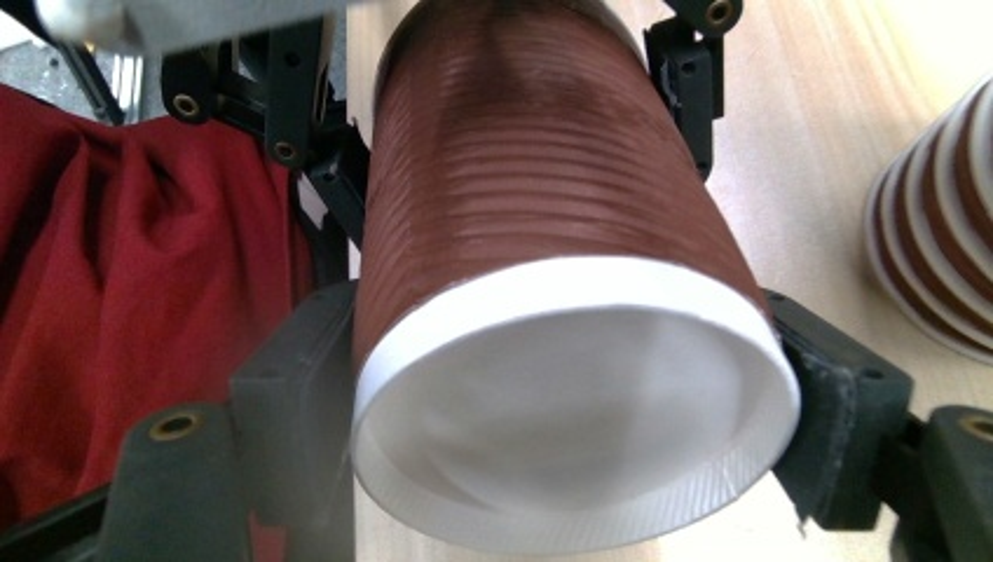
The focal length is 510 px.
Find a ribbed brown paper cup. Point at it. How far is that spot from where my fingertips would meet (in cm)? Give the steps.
Where the fingertips would meet: at (536, 310), depth ≈ 11.2 cm
Ribbed brown paper cup: at (577, 406), depth ≈ 6.9 cm
Forward = object depth - fingertip depth = 6.9 - 11.2 = -4.3 cm
Right of the fingertips ≈ 0.2 cm
Down from the fingertips ≈ 1.1 cm
Total distance = √(forward² + right² + down²) = √((-4.3)² + 0.2² + 1.1²) = 4.4 cm
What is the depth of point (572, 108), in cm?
7.3
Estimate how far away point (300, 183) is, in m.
0.303
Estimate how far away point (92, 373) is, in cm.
21.9
